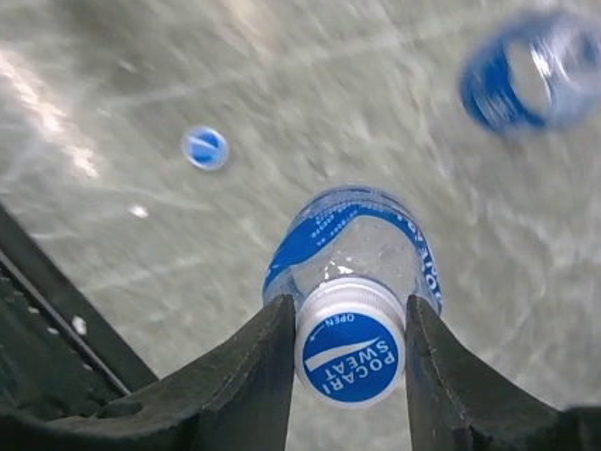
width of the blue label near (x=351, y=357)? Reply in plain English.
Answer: That'd be about 2.5 centimeters.
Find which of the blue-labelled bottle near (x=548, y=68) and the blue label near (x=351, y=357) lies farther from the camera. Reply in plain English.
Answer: The blue-labelled bottle is more distant.
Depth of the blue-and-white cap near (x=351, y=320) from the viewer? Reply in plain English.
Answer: 13.9 centimeters, roughly.
